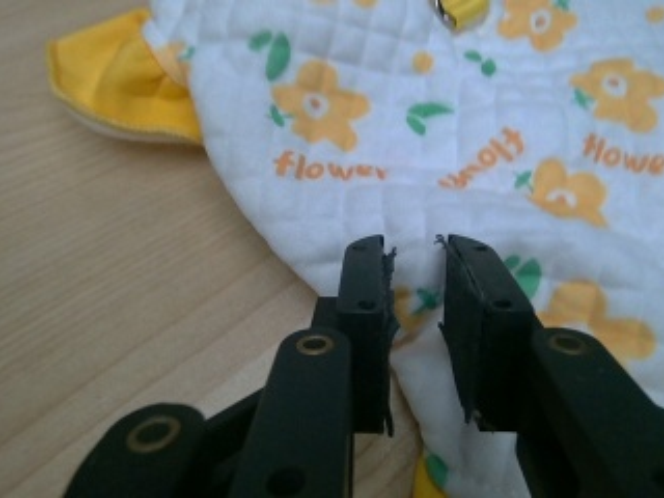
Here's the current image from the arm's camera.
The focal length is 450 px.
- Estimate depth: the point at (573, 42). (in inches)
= 5.9
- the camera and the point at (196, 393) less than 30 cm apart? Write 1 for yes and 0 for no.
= 1
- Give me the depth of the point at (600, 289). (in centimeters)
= 8.7
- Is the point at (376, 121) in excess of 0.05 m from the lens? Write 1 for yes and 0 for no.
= 1
